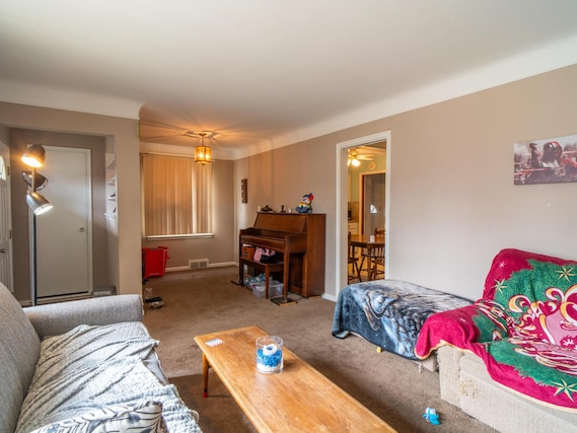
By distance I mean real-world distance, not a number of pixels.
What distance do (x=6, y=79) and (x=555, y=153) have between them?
15.6ft

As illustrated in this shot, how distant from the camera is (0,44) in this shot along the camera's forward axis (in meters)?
2.47

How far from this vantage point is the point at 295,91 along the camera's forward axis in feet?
11.2

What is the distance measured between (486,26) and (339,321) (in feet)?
8.58

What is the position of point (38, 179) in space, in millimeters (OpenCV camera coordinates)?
(-1897, -276, 2528)

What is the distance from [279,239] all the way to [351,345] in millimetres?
1850

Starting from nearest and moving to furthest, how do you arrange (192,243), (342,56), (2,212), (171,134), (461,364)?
(461,364)
(342,56)
(2,212)
(171,134)
(192,243)

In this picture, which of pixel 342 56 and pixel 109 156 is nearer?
pixel 342 56

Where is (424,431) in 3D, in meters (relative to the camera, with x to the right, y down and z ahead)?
(0.77, 1.21, 1.84)

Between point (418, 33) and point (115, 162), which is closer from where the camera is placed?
point (418, 33)

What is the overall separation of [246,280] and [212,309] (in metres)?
1.25

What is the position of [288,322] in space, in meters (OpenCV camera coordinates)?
(0.00, 1.15, 3.55)

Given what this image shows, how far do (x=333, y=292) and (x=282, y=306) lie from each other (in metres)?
0.78

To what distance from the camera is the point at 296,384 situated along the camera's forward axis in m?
1.60

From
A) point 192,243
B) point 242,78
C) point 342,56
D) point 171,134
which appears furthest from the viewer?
point 192,243

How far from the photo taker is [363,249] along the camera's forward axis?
575 cm

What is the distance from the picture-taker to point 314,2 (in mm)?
1911

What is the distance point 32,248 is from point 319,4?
2701 millimetres

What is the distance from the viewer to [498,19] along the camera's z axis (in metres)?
2.06

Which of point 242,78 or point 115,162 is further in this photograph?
point 115,162

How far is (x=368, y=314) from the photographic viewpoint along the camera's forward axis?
9.56 feet

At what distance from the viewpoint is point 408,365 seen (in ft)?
8.51

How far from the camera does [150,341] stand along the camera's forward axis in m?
1.98
